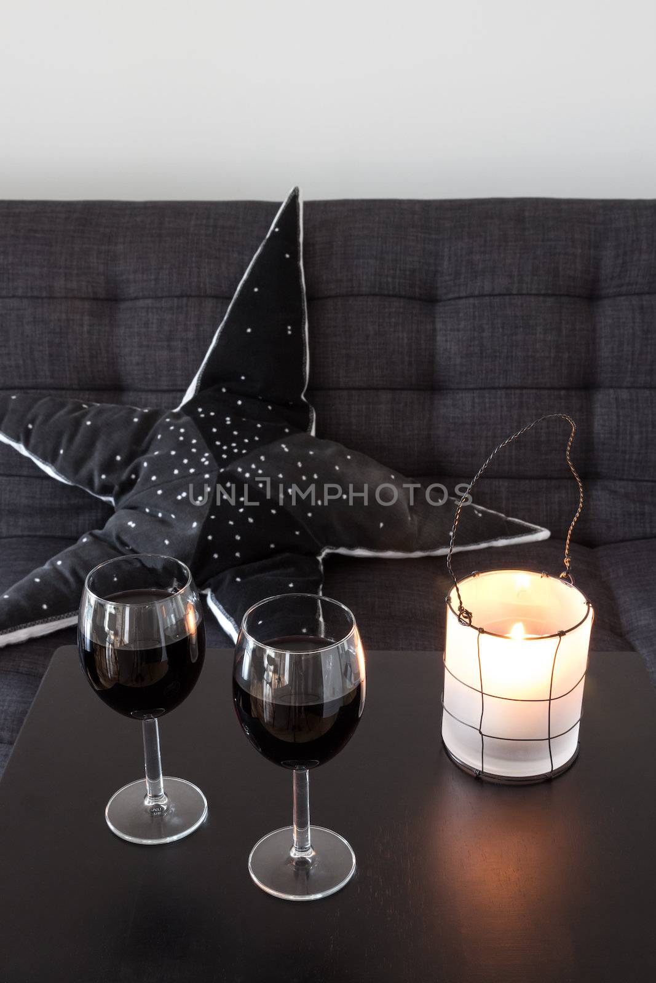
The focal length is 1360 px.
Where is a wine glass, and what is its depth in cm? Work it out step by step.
Pixel: (300, 727)
Endpoints: (297, 594), (303, 897)
Size in pixels = sqrt((303 - 297)^2 + (897 - 594)^2) = 303 px
True size ≈ 17.0 cm
Depth = focal length * true size / size in pixels = 1360 * 17.0 / 303 = 76.3 cm
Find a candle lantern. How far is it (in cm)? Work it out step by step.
Pixel: (516, 663)
Endpoints: (506, 781), (533, 422)
Size in pixels = sqrt((533 - 506)^2 + (781 - 422)^2) = 360 px
True size ≈ 23.1 cm
Depth = focal length * true size / size in pixels = 1360 * 23.1 / 360 = 87.3 cm
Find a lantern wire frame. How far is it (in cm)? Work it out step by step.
Pixel: (560, 634)
Endpoints: (509, 784), (533, 422)
Size in pixels = sqrt((533 - 509)^2 + (784 - 422)^2) = 363 px
True size ≈ 23.4 cm
Depth = focal length * true size / size in pixels = 1360 * 23.4 / 363 = 87.7 cm
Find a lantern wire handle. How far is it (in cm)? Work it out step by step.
Pixel: (478, 474)
Endpoints: (458, 619), (570, 417)
Size in pixels = sqrt((570 - 458)^2 + (619 - 417)^2) = 231 px
True size ≈ 14.8 cm
Depth = focal length * true size / size in pixels = 1360 * 14.8 / 231 = 87.1 cm
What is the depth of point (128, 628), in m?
0.796
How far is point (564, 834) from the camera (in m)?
0.837
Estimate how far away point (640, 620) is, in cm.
139.7
